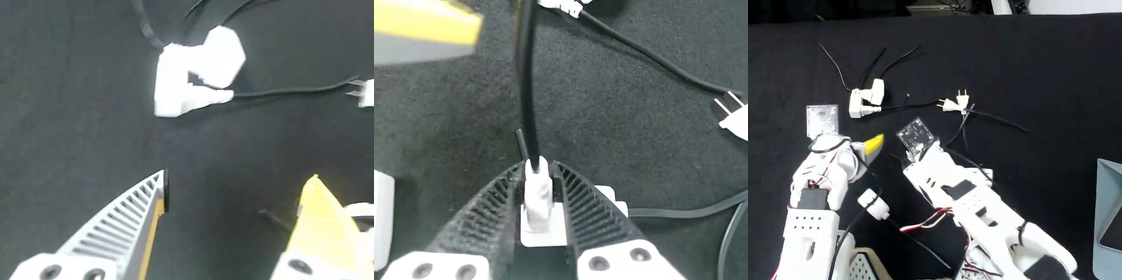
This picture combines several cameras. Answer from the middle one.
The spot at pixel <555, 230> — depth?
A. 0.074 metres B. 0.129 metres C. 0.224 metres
B
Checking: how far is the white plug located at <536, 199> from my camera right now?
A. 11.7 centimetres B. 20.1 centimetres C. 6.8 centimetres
A
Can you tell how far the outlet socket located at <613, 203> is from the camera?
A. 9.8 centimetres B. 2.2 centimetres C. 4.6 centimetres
A
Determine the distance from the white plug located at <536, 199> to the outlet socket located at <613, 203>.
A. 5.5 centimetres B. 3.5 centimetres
B
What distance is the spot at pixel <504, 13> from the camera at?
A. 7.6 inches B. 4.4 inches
A
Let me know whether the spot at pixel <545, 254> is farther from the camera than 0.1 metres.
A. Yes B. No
A
